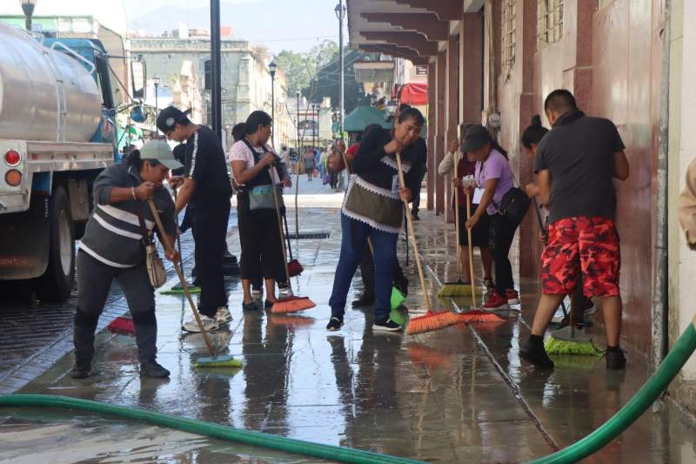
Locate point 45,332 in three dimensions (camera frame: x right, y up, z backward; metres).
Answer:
(-2.65, -0.88, -9.77)

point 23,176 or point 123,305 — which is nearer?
point 23,176

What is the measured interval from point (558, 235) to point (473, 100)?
11.5 meters

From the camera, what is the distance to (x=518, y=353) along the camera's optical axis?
300 inches

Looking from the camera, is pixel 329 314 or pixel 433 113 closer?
pixel 329 314

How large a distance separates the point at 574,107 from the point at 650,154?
0.59 metres

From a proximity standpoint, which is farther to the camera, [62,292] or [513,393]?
[62,292]

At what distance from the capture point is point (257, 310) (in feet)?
34.1

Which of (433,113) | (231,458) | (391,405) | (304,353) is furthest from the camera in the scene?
(433,113)

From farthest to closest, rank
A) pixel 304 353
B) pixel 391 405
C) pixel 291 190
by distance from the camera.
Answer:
1. pixel 291 190
2. pixel 304 353
3. pixel 391 405

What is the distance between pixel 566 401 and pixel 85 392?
3.01m

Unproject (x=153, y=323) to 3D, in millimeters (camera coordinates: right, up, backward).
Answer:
(-1329, -624, -7617)

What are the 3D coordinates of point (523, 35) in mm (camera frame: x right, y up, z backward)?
(2002, 2246, -12727)

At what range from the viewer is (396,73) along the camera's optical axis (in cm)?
5416

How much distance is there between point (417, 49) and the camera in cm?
2719

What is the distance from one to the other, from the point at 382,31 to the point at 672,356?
76.4ft

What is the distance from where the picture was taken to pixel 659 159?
21.5 ft

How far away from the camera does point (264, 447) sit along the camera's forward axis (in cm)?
564

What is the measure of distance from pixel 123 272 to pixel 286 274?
3.21 m

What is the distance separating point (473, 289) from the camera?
34.0 ft

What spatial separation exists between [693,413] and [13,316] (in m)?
6.95

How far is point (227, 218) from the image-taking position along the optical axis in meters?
9.66

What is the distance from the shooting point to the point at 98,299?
295 inches
